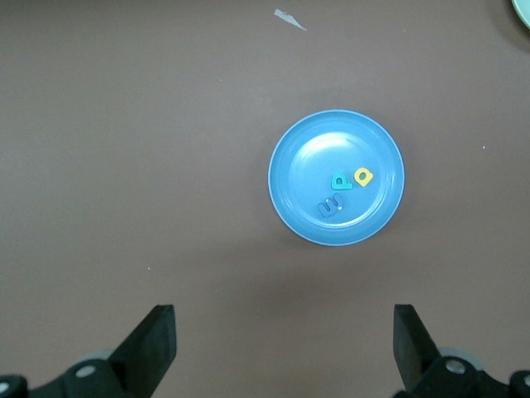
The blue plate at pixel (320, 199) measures 196 mm across.
